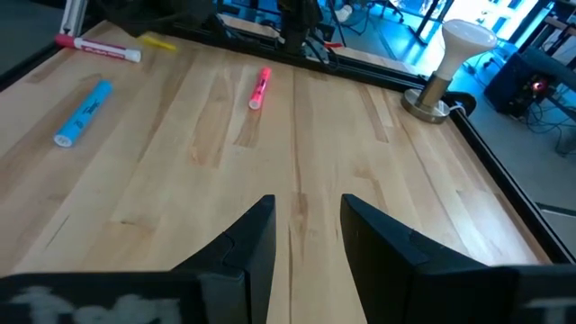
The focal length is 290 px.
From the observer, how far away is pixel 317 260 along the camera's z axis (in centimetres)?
29.8

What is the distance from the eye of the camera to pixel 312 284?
277 mm

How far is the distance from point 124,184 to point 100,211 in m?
0.04

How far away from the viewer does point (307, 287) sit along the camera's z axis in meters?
0.28

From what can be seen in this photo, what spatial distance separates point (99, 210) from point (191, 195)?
85 mm

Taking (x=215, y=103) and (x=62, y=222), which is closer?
(x=62, y=222)

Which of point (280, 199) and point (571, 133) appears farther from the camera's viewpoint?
point (571, 133)

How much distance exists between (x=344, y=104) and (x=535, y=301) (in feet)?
1.74

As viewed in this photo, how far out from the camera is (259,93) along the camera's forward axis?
478mm

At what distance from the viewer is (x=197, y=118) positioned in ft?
1.34

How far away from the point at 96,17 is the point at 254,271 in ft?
2.15

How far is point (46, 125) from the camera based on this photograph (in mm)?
332

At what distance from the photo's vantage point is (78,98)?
377 millimetres

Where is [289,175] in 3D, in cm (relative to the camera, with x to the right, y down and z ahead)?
(0.4, 1.9, 37.6)

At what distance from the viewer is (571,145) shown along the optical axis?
278.0cm

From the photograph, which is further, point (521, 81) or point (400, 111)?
point (521, 81)

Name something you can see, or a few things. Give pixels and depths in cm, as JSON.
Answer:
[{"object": "red-and-white marker", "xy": [97, 48], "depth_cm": 45.6}, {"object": "yellow marker", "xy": [158, 42], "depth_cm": 53.4}]

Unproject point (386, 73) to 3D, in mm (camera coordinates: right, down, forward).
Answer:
(231, -199, 672)
